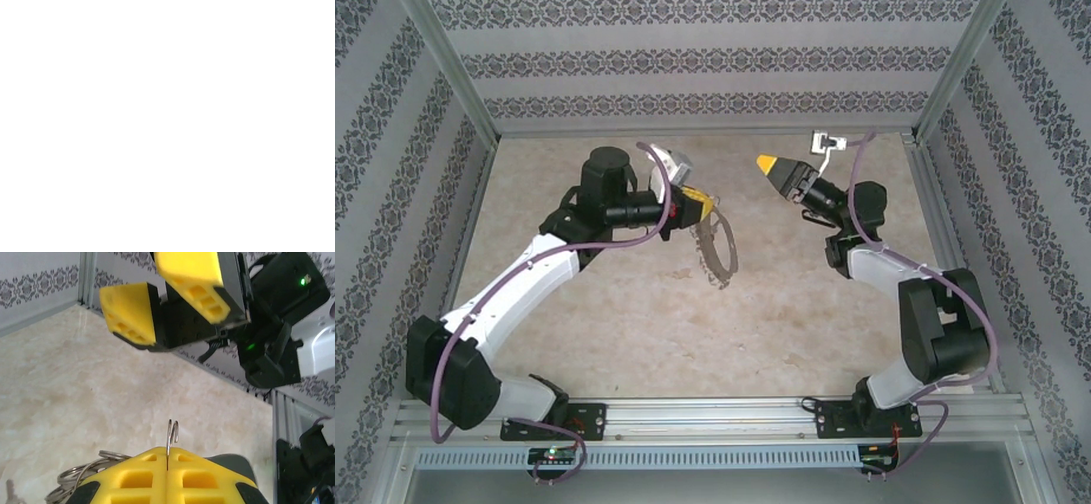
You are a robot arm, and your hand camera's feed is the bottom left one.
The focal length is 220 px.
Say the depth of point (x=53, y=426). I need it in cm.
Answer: ~40.1 centimetres
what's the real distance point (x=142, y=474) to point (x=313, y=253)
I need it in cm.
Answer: ~64.8 centimetres
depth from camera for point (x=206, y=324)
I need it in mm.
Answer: ~192 millimetres
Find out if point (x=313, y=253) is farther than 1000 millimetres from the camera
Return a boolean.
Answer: False
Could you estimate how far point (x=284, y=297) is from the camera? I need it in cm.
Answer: ~23.1 centimetres
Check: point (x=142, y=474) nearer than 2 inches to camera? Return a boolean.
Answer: False
